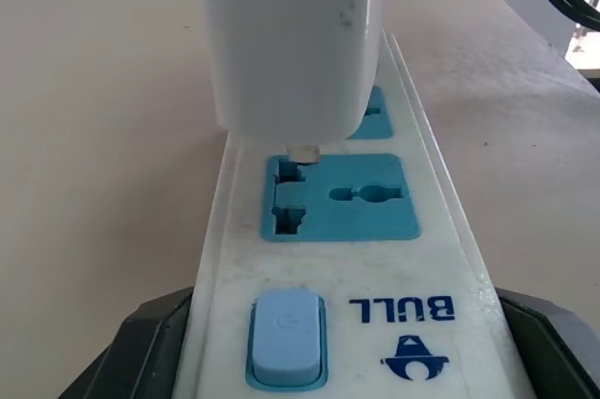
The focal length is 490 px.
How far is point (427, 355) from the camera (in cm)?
8.0
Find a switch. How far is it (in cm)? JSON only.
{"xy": [286, 340], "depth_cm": 8.0}
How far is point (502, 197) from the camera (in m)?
0.17
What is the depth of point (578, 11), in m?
0.23
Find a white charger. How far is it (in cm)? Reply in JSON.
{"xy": [290, 42], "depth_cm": 6.9}
